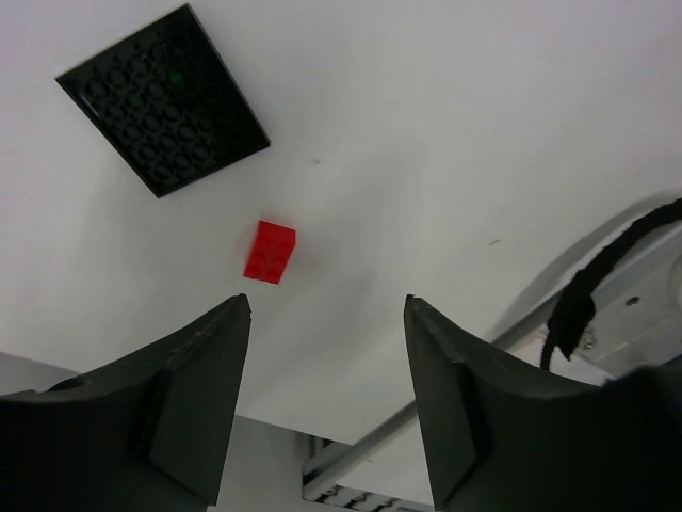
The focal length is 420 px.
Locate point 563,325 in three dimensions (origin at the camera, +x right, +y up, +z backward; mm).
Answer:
(106, -34, -201)

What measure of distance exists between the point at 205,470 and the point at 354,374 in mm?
148

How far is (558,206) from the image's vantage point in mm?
180

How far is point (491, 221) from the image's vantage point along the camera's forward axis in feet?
0.596

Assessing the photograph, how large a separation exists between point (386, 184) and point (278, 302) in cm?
7.9

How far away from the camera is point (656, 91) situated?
5.90 inches

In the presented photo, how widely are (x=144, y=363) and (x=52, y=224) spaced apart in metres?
0.110

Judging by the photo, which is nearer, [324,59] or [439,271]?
[324,59]

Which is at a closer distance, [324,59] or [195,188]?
[324,59]

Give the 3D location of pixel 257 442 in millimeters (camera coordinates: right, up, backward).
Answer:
(-74, -157, -352)

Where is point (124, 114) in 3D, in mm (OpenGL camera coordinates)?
(-72, 46, -134)

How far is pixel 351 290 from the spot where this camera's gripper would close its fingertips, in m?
0.052

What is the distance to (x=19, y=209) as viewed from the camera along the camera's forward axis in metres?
0.157

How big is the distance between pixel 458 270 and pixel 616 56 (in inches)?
4.02

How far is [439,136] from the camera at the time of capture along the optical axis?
0.504 ft

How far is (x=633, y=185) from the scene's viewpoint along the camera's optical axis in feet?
0.576

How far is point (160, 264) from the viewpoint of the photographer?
0.590ft

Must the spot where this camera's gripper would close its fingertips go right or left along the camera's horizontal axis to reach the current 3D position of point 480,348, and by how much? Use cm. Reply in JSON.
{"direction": "right", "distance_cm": 3.8}

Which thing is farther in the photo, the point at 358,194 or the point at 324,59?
the point at 358,194

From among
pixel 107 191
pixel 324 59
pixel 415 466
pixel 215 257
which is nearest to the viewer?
pixel 324 59

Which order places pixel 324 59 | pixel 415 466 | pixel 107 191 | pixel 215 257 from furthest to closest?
pixel 415 466, pixel 215 257, pixel 107 191, pixel 324 59

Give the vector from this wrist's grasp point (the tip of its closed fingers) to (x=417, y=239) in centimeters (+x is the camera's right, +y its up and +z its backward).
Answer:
(3.9, 2.6, -3.5)

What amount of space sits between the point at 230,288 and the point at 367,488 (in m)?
0.227

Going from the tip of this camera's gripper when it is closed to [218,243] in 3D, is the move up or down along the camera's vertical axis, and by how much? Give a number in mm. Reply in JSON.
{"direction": "up", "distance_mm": 24}

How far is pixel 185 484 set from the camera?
9.1 cm

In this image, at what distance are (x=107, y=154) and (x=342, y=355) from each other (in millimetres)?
150

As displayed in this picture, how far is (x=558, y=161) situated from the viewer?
0.165 meters
